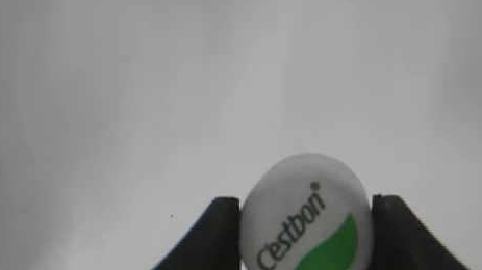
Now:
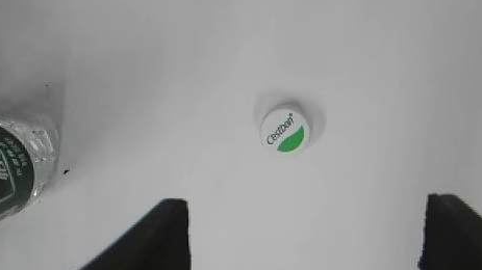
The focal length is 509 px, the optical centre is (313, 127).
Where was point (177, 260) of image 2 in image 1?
on the gripper
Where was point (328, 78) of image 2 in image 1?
[377, 121]
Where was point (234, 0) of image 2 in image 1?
[215, 1]
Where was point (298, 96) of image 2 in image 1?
[328, 153]
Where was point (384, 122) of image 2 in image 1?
[477, 190]
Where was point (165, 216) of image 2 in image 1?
on the gripper
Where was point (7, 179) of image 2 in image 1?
out of view
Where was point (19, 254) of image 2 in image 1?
out of view
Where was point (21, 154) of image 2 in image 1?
out of view
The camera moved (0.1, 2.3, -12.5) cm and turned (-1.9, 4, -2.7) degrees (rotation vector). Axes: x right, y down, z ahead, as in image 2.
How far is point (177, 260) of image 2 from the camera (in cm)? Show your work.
Match in image 1: it moves with the camera, so can't triangulate
Depth by eye ≈ 10.9 cm
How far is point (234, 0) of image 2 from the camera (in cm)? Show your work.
Match in image 1: (215, 1)
Lens distortion: small
With the camera's turn undone = (215, 1) rotated by (1.9, -4, 2.7) degrees = (183, -25)
Shift in x = 183 - 234 = -51 px
Pixels from centre = 183 - 313 = -130 px
Depth = (focal length · move right - pixels from centre · move ahead) / shift = (509 · 0.1 - (-130) · (-12.5)) / (-51) = (50.9 - 1625) / (-51) = -1574.1 / (-51) = 30.9 cm
